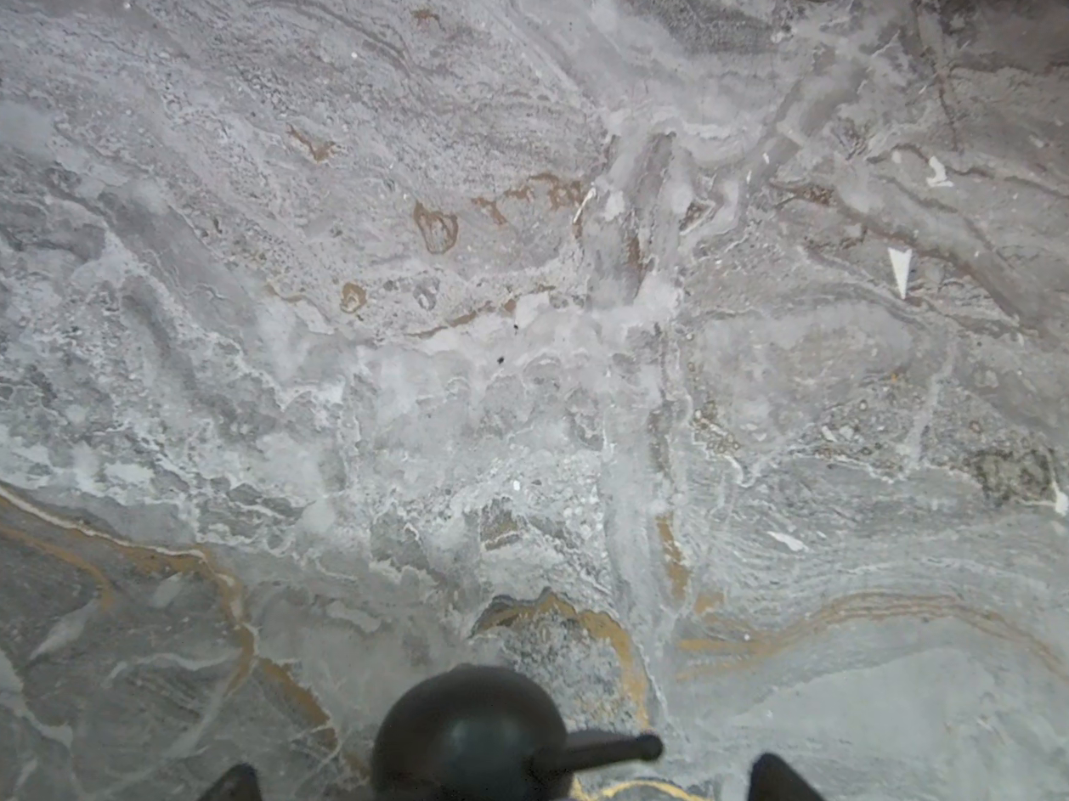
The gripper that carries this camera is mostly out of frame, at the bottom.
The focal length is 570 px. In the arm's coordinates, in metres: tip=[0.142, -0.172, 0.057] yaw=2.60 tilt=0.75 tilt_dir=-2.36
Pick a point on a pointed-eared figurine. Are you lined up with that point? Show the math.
Pointed-eared figurine: at (463, 747)
Where the gripper would land if it went straight down: (497, 771)
Error right in the picture ~ -0.006 m
Error up in the picture ~ 0.004 m
Picture right, in the arm's axes = (cos(yaw), sin(yaw)) = (cos(2.60), sin(2.60)) = (-0.857, 0.516)
Picture up, in the arm's axes = (-sin(yaw), cos(yaw)) = (-0.516, -0.857)
Move = error right * picture right + error up * picture up = -0.006 * (-0.857, 0.516) + 0.004 * (-0.516, -0.857) = (0.003, -0.007) m
Goal = tip + move = (0.142, -0.172) + (0.003, -0.007) = (0.145, -0.179) m
Length of the move = sqrt(0.003**2 + (-0.007)**2) = 0.008 m
Lined up (within 0.02 m)? 0.008 < 0.02, so yes
